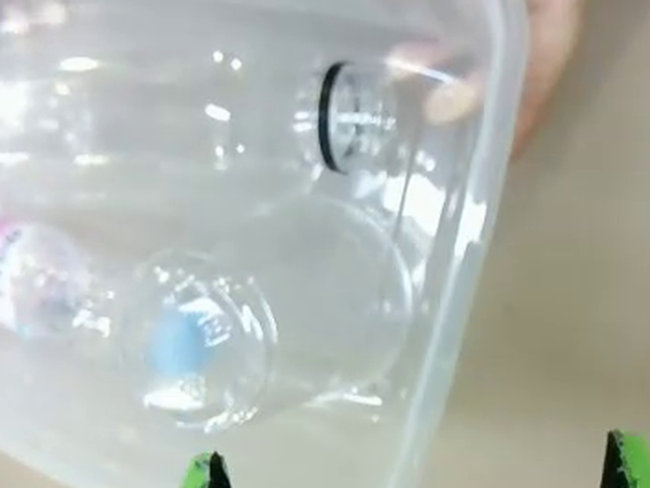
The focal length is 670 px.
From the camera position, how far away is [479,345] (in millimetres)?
370

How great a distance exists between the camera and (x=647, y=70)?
32.9 centimetres

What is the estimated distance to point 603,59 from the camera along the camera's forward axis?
1.107ft

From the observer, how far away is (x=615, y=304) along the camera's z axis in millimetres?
341

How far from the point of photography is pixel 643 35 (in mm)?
328

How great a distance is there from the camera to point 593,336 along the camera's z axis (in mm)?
346

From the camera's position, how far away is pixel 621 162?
13.26 inches

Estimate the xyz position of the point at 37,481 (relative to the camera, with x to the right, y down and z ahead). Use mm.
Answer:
(-248, 194, 507)

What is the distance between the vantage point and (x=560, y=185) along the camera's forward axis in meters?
0.35

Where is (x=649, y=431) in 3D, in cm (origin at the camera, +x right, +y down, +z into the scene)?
(18.2, 10.5, 33.5)

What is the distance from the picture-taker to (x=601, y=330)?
0.34m

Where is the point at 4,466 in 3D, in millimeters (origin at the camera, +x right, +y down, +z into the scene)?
(-287, 188, 521)

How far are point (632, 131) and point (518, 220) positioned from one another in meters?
0.08
